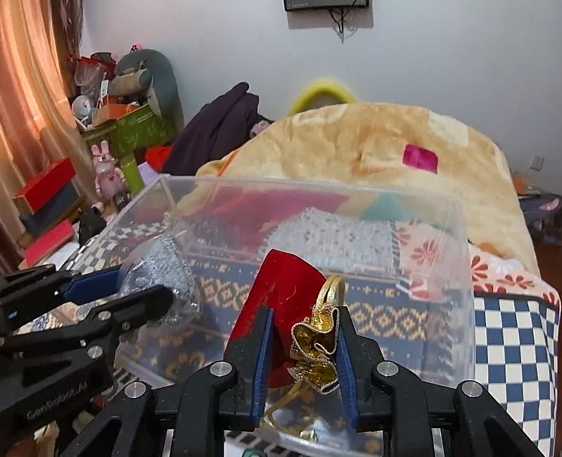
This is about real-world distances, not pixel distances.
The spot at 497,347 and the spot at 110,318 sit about 24.2 cm from each other.
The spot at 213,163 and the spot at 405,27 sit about 112.6 cm from each other.
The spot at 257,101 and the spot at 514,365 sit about 97.5 cm from each other.
